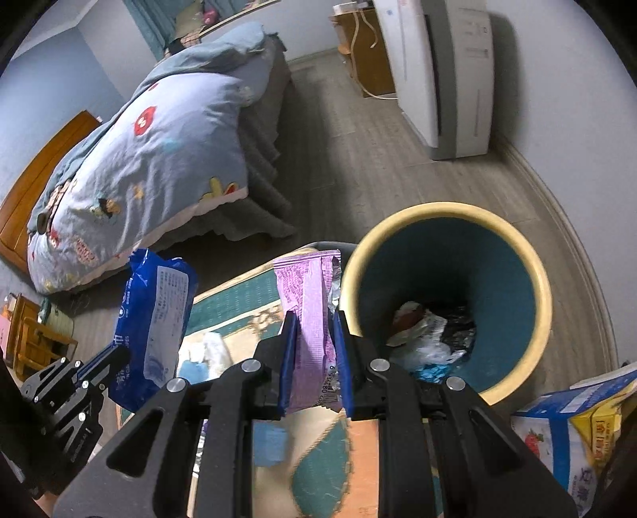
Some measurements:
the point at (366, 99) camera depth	106 centimetres
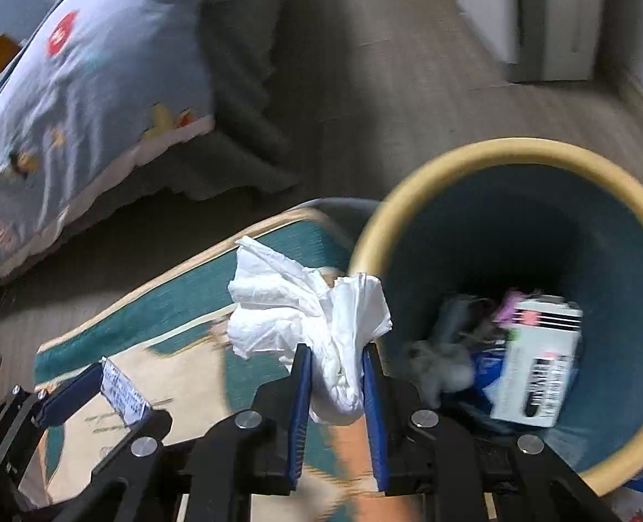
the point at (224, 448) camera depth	6 centimetres
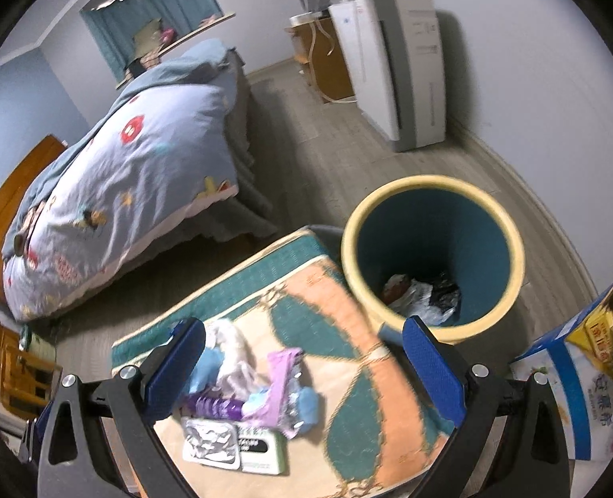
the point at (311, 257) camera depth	37 centimetres
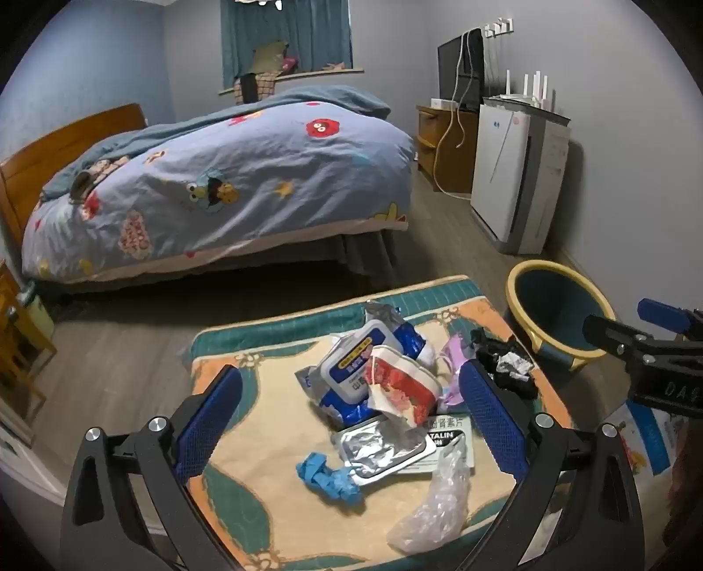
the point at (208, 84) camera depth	211 centimetres
